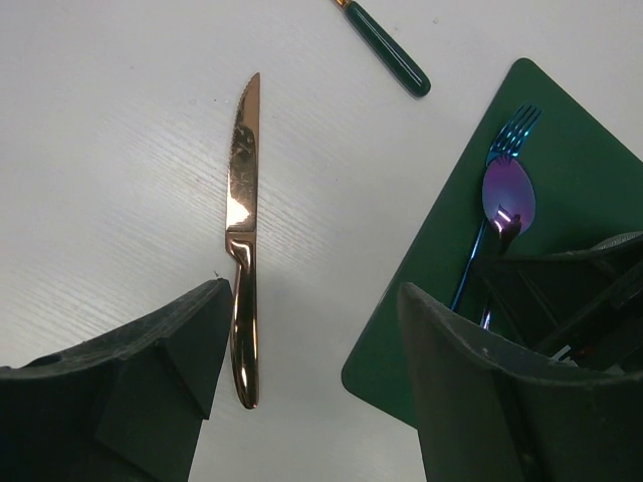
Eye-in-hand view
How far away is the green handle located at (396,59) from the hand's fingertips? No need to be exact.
It's 0.20 m.
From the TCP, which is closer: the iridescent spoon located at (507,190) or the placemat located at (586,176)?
The closer one is the iridescent spoon.
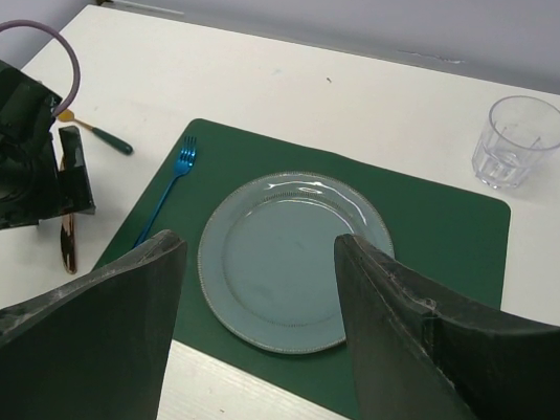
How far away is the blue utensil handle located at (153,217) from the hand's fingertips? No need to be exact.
It's 0.41 m.
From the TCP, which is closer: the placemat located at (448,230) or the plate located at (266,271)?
The closer one is the plate.
